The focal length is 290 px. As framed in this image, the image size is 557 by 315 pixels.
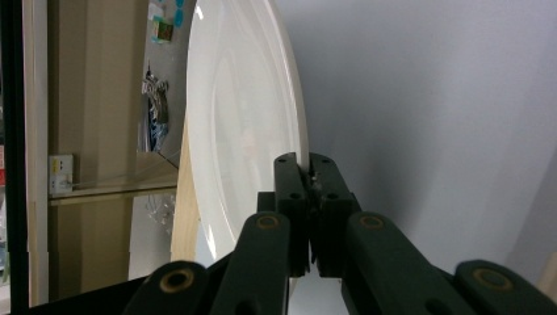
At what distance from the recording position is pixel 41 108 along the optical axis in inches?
42.50

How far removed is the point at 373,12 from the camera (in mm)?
149

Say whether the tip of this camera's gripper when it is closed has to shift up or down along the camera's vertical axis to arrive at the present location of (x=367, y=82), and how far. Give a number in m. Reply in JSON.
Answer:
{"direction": "up", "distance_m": 0.048}

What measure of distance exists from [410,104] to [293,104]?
70 millimetres

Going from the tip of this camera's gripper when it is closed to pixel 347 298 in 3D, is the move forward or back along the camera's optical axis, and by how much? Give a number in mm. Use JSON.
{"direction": "back", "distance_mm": 42}

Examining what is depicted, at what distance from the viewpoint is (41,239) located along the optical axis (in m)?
1.14

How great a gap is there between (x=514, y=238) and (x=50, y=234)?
1.54 m

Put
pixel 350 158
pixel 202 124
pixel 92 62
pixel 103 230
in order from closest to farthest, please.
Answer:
pixel 350 158
pixel 202 124
pixel 92 62
pixel 103 230

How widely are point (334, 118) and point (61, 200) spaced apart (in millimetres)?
1414

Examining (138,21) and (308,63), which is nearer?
(308,63)

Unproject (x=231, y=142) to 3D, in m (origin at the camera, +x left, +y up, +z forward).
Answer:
(0.034, 0.011, 0.210)

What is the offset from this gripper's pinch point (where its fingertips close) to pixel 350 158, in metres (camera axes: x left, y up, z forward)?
(-0.031, 0.007, 0.048)

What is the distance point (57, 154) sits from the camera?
115.2 centimetres

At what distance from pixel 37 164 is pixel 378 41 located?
53.95 inches

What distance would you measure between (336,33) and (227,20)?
2.75 inches

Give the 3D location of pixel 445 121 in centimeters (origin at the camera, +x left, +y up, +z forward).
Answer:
(-7.4, 1.6, 12.6)

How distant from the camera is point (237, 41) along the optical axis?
0.18 metres

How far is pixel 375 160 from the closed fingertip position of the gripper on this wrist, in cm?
5.6

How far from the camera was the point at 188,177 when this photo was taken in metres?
0.36

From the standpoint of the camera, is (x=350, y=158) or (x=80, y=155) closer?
(x=350, y=158)

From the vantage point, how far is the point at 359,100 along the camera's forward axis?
0.16 metres

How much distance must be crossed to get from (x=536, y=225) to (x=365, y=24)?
4.64 inches

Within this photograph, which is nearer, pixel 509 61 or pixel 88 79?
pixel 509 61

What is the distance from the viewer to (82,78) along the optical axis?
1134mm

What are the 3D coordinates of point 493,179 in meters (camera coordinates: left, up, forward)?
(-0.087, -0.009, 0.114)

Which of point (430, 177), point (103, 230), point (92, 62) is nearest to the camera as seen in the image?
point (430, 177)

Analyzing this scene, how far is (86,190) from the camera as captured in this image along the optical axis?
124.8cm
